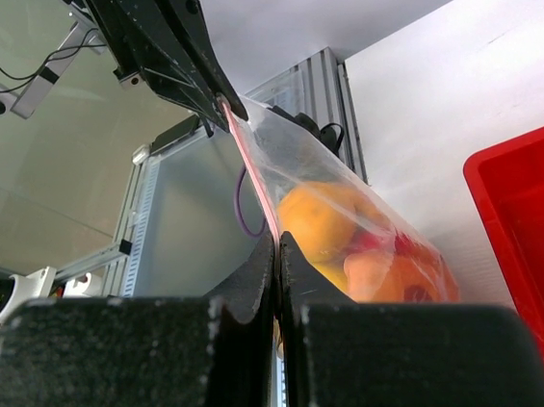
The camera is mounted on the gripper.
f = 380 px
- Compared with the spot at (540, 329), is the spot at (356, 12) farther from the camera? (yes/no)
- Yes.
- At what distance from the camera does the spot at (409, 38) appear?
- About 60.3 cm.
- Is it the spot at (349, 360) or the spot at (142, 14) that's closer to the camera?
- The spot at (349, 360).
